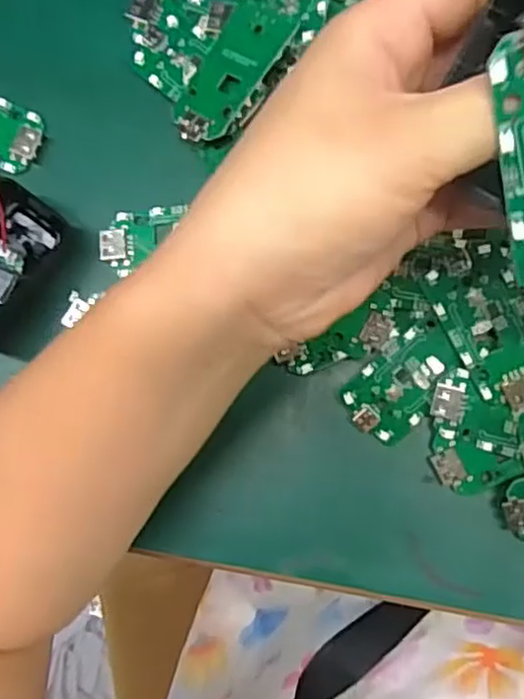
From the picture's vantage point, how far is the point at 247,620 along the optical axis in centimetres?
47.0

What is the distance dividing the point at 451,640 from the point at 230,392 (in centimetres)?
20.5

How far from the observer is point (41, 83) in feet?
1.05

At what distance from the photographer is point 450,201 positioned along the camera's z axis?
20.9 centimetres

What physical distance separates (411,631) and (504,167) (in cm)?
26.4

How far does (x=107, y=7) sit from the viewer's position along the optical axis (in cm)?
32.1

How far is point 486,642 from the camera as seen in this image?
0.33 metres

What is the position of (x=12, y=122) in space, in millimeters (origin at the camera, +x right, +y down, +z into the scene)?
(-111, -101, 316)

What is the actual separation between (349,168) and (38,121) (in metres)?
0.20

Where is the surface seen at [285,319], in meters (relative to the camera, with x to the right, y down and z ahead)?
(0.006, -0.008, 0.187)

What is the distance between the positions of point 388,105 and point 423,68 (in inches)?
1.45

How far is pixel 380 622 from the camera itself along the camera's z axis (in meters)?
0.36

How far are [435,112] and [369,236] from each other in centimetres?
3.2

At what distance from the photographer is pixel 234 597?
1.574 feet

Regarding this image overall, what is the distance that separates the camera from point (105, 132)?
0.32 m

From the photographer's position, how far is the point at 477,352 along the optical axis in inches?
10.77

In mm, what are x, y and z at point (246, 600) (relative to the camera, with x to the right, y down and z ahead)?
(-11, 173, 476)

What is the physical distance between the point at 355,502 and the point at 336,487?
0.01 meters
